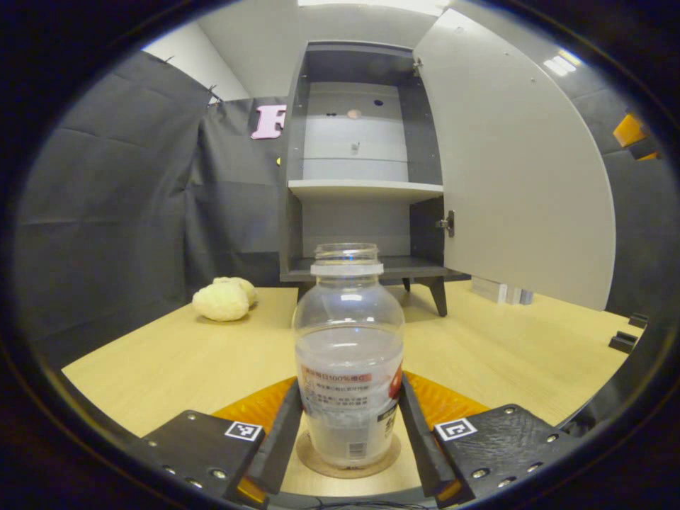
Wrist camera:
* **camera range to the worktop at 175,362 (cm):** 28.2
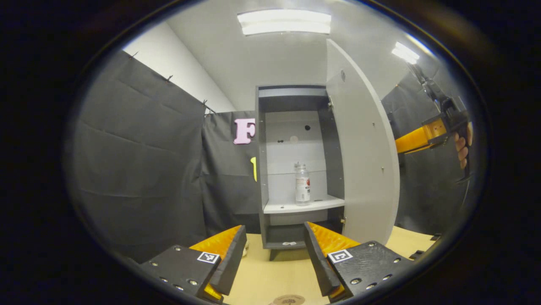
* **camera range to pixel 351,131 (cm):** 43.8
